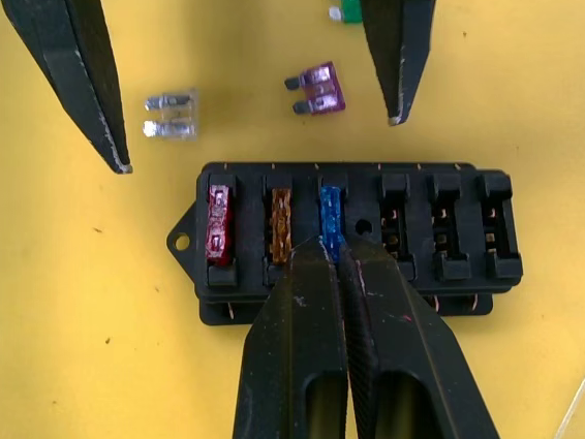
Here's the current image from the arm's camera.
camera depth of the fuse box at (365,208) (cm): 12.1
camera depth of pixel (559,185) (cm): 15.2
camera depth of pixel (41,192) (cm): 13.7
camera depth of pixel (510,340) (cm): 13.9
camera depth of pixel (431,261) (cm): 11.9
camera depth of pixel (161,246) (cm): 13.6
